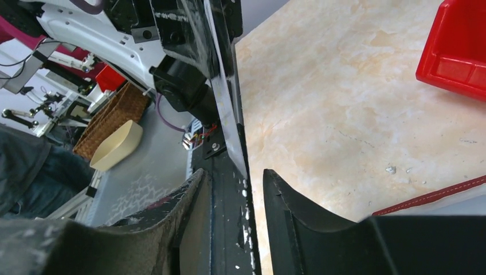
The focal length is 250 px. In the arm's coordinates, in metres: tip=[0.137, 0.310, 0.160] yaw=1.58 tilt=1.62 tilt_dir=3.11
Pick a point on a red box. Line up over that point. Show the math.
Red box: pixel (451, 69)
Going straight down, the gripper lands at: (330, 248)
Offset right in the image: about 0.157 m
Offset up in the image: about 0.106 m
Image right, in the arm's axes = (cos(yaw), sin(yaw)) = (cos(1.58), sin(1.58)) = (-0.009, 1.000)
Image up, in the arm's axes = (-sin(yaw), cos(yaw)) = (-1.000, -0.009)
Move = offset right * image right + offset up * image up = 0.157 * (-0.009, 1.000) + 0.106 * (-1.000, -0.009) = (-0.107, 0.156) m
Goal = tip + move = (0.137, 0.310) + (-0.107, 0.156) = (0.030, 0.466) m
Distance to move = sqrt((-0.107)^2 + 0.156^2) = 0.189 m
Lined up before moving (within 0.02 m)? 0.189 >= 0.02, so no
